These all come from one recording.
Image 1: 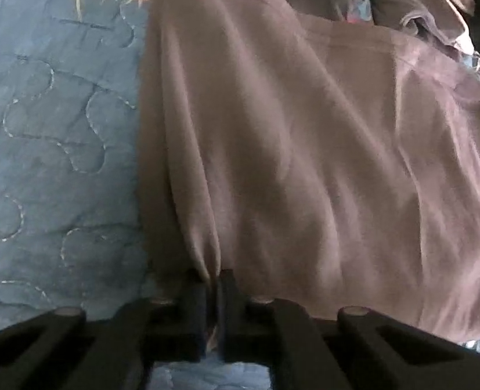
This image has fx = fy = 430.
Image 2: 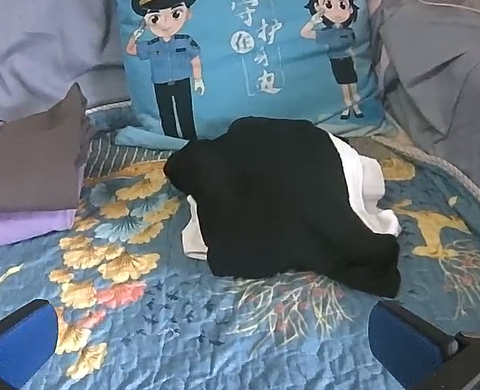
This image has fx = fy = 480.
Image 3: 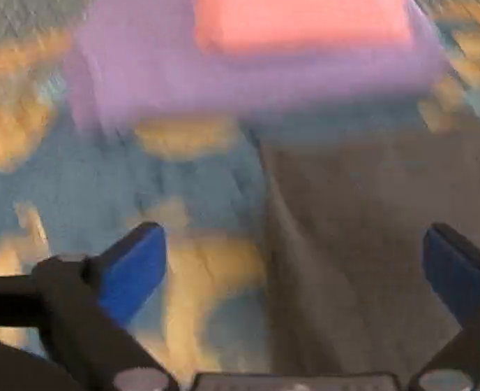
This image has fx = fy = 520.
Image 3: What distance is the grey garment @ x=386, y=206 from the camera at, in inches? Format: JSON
{"value_in": 10.7}
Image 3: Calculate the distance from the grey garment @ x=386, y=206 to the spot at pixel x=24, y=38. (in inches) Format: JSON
{"value_in": 14.3}
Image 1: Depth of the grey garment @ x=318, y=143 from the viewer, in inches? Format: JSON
{"value_in": 8.0}
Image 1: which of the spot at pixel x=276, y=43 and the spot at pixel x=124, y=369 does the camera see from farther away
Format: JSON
{"value": "spot at pixel x=276, y=43"}
